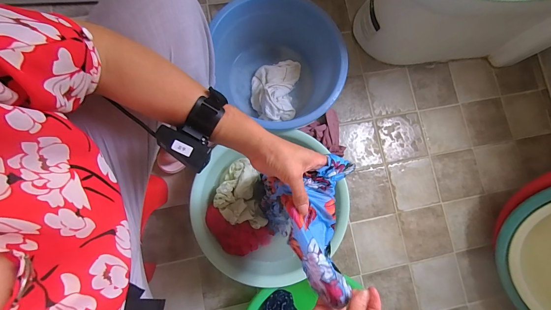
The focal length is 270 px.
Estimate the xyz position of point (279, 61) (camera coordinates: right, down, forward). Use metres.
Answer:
(0.011, -0.287, 0.843)

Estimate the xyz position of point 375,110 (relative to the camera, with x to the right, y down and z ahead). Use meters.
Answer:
(0.324, -0.144, 0.886)

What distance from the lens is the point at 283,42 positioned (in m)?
0.817

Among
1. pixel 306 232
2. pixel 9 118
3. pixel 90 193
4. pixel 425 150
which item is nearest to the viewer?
pixel 9 118

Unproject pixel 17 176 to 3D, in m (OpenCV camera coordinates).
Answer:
(-0.227, 0.019, 0.241)

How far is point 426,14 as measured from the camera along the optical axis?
27.08 inches

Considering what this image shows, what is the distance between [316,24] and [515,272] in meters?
0.903

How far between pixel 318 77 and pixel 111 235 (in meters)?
0.693

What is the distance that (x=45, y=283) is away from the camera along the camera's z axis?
25.9cm

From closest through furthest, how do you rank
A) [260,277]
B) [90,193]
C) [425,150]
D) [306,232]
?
[90,193]
[306,232]
[260,277]
[425,150]

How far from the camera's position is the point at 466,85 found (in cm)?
91.2

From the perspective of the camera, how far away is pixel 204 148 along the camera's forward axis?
34.3 centimetres

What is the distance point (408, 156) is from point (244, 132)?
27.83 inches

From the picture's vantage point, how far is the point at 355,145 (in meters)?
0.868

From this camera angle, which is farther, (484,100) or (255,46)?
(484,100)

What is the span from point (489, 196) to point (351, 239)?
1.568 ft

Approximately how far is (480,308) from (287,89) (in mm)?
869

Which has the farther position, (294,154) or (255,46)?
(255,46)

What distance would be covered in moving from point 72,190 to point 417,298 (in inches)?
35.60

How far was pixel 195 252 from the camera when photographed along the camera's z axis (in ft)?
2.494

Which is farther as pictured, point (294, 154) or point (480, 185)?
point (480, 185)

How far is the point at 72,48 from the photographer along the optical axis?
0.265 metres

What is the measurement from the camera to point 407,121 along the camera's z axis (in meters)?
0.896
